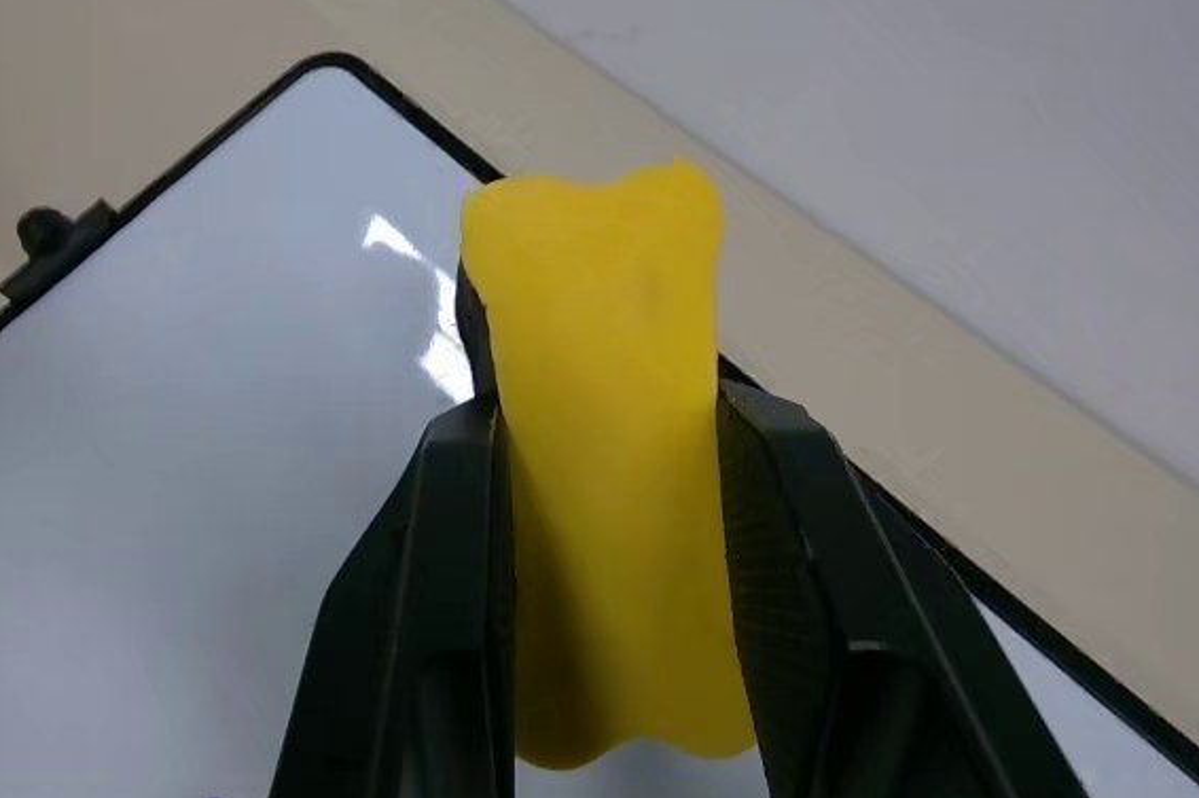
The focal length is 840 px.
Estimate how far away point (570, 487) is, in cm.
9.1
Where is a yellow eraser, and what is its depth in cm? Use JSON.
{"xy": [613, 454], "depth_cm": 9.2}
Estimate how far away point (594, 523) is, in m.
0.091
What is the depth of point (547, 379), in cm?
9.3
